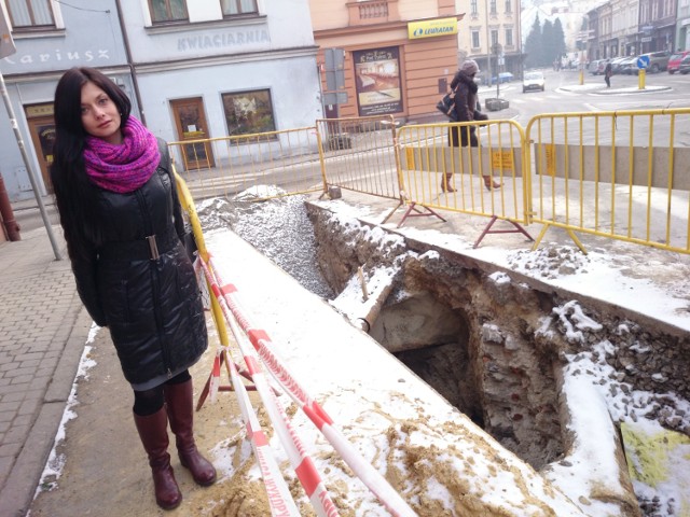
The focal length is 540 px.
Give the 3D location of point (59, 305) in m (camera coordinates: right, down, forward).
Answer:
(-3.02, 0.50, 5.70)

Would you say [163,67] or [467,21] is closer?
[163,67]

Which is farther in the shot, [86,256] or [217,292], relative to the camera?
[217,292]

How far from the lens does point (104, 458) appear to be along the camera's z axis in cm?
307

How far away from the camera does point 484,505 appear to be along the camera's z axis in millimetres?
2211

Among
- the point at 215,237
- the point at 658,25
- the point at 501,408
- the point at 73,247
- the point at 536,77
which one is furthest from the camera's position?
the point at 658,25

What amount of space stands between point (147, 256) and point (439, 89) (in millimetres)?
23297

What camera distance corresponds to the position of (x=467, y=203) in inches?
283

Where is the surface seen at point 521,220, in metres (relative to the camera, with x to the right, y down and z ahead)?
(1.77, -0.38, 5.40)

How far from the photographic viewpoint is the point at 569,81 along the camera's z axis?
5275 cm

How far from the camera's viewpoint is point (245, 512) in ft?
7.96

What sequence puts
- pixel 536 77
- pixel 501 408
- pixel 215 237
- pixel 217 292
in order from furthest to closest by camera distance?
pixel 536 77, pixel 215 237, pixel 501 408, pixel 217 292

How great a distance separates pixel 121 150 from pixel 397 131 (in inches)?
205

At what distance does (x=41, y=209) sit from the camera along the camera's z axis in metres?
7.32

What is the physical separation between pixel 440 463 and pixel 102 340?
136 inches

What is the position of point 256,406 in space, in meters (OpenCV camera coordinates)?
(-0.55, 0.91, 3.31)

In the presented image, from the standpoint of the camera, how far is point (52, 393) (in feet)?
12.6

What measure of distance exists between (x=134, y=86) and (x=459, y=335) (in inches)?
586

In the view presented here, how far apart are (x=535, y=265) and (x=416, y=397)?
1.94m

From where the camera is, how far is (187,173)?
39.7ft

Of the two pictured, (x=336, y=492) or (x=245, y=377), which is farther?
(x=245, y=377)

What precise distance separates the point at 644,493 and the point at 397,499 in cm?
241

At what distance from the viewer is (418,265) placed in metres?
5.57
